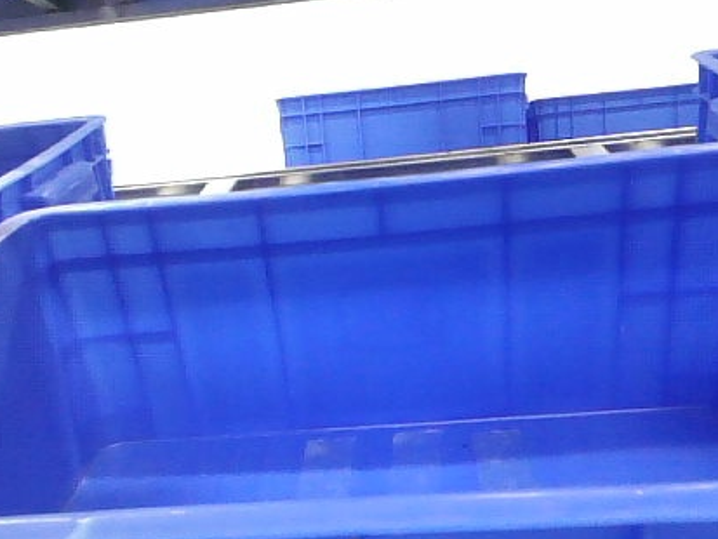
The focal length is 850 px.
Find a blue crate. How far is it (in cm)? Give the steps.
Position in the image: (447, 115)
Edge pixels: (281, 133), (525, 107)
Span in the image = √((525 − 281)² + (133 − 107)²) = 245 px
Actual span ≈ 39.7 cm
Depth = focal length × actual span / span in the image = 850 × 39.7 / 245 = 137.7 cm
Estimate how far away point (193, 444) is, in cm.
54.5
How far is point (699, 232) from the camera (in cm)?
46.7
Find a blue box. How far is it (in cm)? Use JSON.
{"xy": [612, 112], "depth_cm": 161.7}
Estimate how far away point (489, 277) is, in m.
0.487
